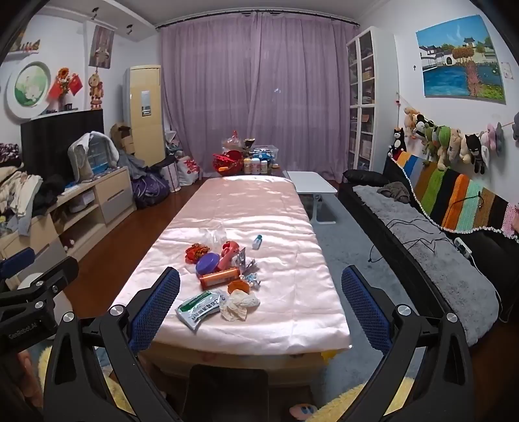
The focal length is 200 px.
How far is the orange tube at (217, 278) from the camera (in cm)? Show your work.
Actual size: about 9.7 cm
Opposite edges: (200, 283), (240, 272)
Size in pixels = sqrt((240 - 200)^2 + (283 - 272)^2) = 41 px
Distance = focal length * actual size / size in pixels = 200 * 9.7 / 41 = 47.3 cm
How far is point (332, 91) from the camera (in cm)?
211.7
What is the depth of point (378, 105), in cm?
153.1
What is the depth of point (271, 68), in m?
2.03
